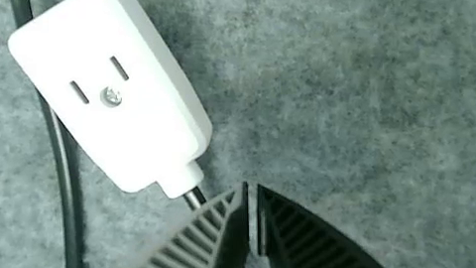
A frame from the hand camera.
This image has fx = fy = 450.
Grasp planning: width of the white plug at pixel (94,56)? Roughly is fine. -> 3 cm
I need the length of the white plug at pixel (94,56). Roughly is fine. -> 6 cm
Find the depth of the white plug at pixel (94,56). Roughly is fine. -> 11 cm
